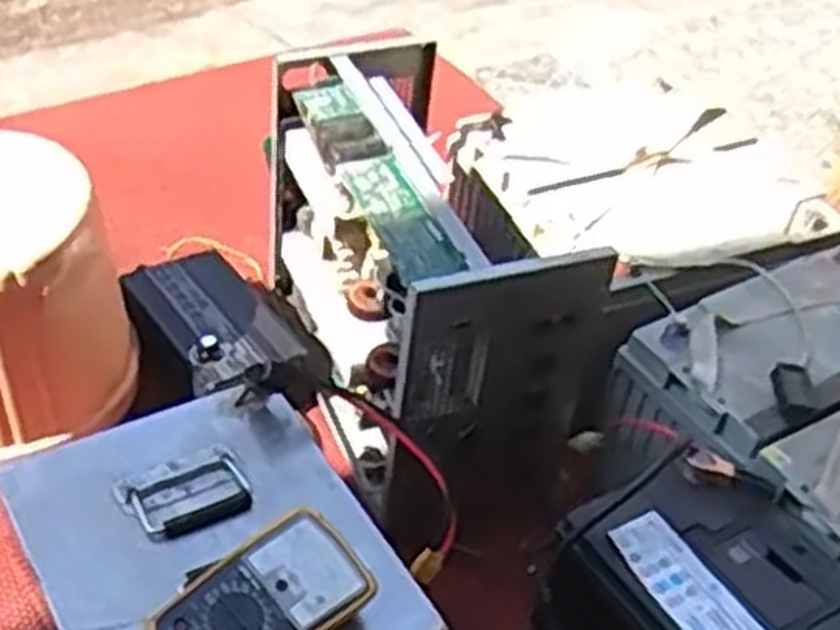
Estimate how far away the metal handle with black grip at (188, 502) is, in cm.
95.1
